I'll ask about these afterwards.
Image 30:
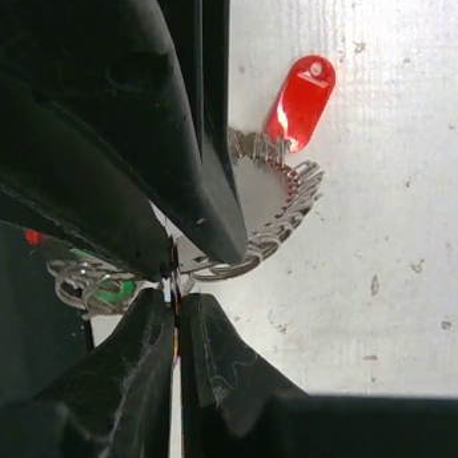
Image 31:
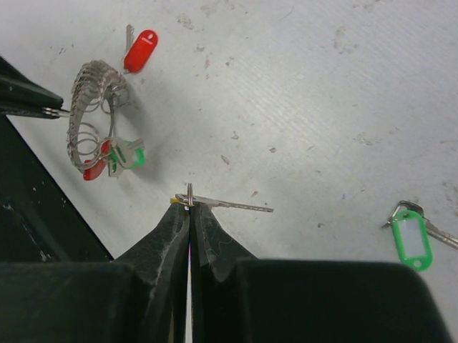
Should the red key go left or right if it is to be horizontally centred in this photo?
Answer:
right
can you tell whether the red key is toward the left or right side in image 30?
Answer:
right
